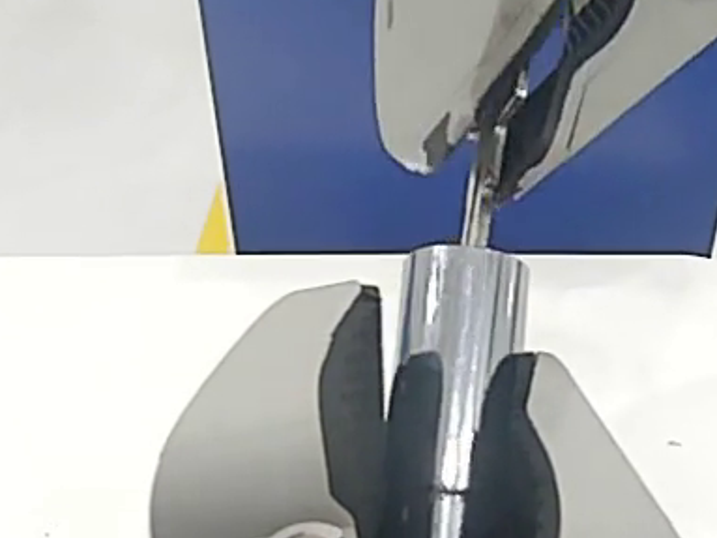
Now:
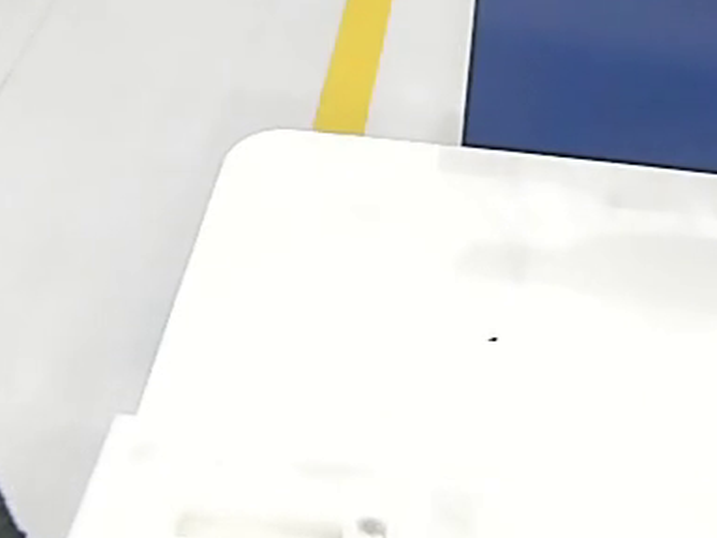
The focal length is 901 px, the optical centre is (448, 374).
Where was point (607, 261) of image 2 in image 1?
hidden
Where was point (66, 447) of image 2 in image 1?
out of view
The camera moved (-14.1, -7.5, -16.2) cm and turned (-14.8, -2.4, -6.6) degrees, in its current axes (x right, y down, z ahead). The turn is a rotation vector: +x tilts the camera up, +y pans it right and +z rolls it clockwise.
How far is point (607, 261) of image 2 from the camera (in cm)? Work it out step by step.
Match in image 1: hidden, so can't triangulate
Depth by eye ≈ 71.4 cm
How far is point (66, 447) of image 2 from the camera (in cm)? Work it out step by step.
Match in image 1: out of view, so can't triangulate
Depth by eye ≈ 124.9 cm
